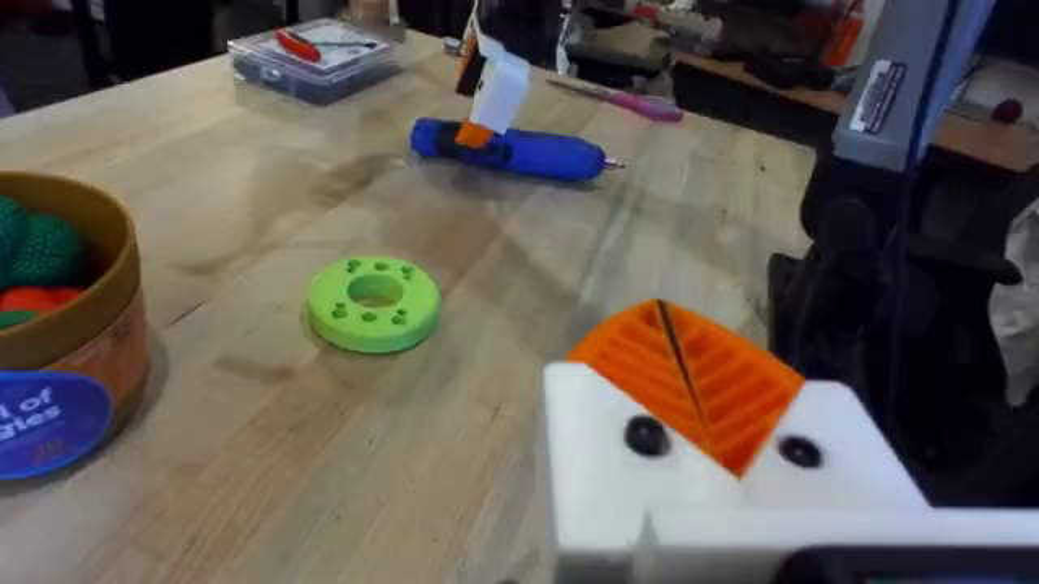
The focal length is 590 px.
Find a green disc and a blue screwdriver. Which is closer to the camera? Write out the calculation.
Green disc: pixel (374, 299), depth ≈ 42.5 cm
Blue screwdriver: pixel (557, 156), depth ≈ 61.4 cm
Compare the depths: 42.5 < 61.4
Closer to the camera: green disc
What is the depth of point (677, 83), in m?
1.840
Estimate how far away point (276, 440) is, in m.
0.320
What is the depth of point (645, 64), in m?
1.483
